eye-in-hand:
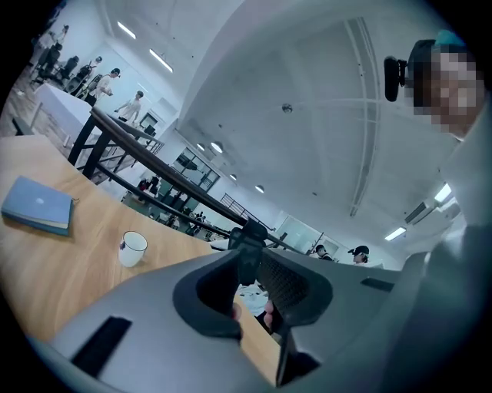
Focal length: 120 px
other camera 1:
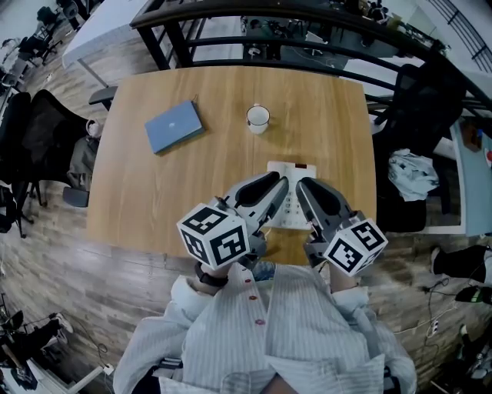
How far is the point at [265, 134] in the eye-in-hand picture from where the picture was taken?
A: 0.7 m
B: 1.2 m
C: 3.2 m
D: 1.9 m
C
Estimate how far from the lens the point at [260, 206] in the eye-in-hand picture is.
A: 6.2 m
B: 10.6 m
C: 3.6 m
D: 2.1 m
A
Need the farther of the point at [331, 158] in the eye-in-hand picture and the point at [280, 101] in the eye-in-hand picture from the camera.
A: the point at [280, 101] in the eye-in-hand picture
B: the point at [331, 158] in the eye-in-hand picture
B
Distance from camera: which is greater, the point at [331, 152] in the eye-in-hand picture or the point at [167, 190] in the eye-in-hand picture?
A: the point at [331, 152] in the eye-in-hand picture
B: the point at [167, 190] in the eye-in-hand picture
B
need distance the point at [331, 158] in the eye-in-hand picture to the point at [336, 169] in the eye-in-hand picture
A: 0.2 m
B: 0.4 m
B
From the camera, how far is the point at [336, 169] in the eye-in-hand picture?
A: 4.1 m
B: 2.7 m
B
